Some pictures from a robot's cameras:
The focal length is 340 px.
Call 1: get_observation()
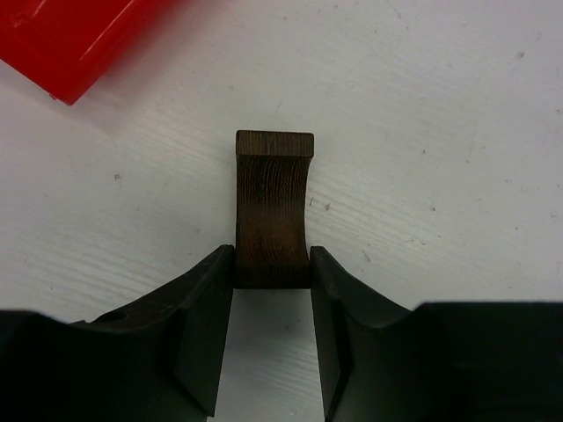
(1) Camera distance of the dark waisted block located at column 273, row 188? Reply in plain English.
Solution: Looks like 14.2 cm.
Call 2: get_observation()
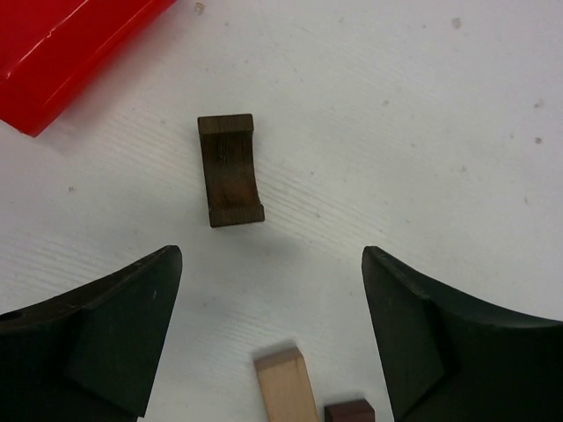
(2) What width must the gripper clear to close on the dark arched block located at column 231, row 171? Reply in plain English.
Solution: About 3.0 cm across.
